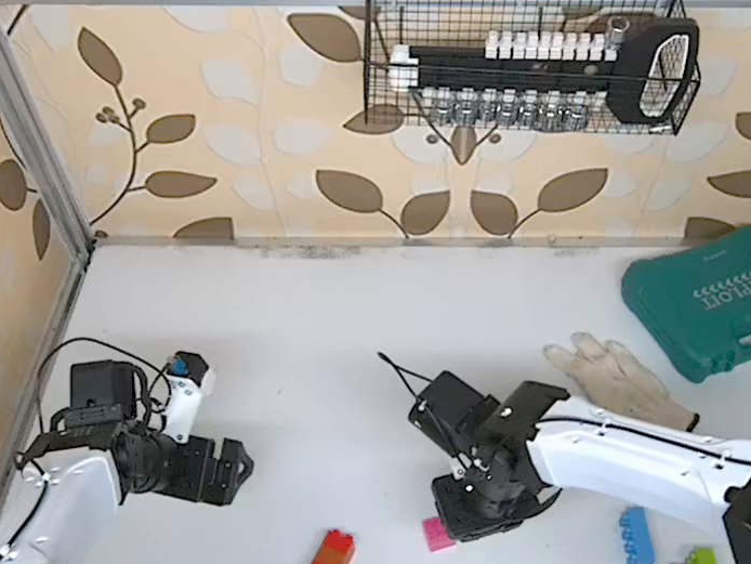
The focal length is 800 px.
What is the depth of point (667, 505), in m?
0.57
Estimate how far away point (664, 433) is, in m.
0.59
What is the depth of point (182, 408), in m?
0.82
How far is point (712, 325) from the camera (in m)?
1.08
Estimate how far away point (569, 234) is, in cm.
125.5
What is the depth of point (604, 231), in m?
1.25
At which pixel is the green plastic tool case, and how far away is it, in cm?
(712, 300), 109.0 cm
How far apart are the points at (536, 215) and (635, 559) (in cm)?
54.4
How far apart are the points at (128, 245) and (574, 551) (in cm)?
80.5
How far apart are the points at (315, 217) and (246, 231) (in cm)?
11.7
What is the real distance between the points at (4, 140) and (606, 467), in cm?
91.0
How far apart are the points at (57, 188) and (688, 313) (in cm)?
91.9
